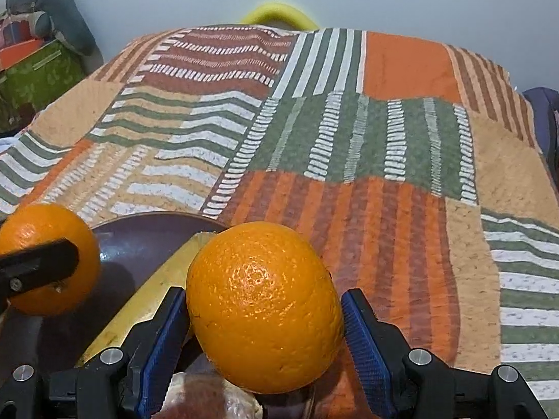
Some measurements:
grip width for the small citrus located at [262, 295] ... 5.0 cm.
measured depth of the bedspread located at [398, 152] ... 23.6 cm.
viewer distance to the small citrus located at [262, 295] ... 9.4 cm.
